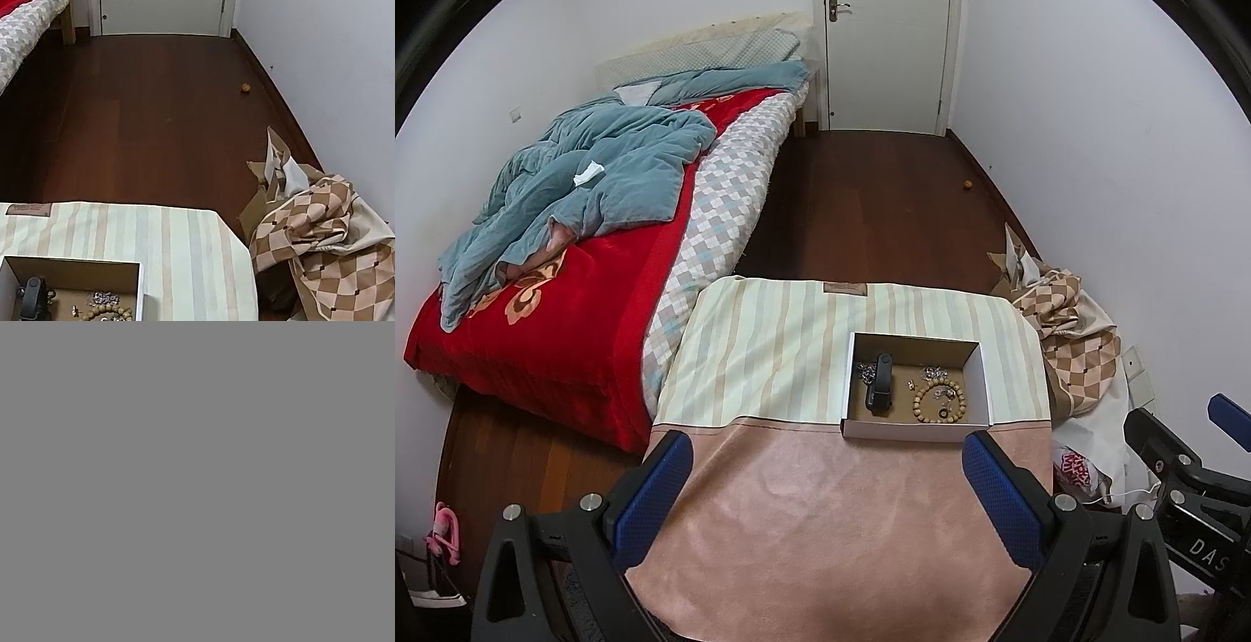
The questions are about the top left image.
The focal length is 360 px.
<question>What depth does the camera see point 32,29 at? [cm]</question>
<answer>122.1 centimeters</answer>
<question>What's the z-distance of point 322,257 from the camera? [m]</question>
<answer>0.834 meters</answer>
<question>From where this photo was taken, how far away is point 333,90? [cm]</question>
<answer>120.1 centimeters</answer>
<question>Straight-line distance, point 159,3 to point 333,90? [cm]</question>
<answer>145.0 centimeters</answer>
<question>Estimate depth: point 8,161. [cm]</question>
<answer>125.5 centimeters</answer>
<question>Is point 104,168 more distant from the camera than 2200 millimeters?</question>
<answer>nope</answer>
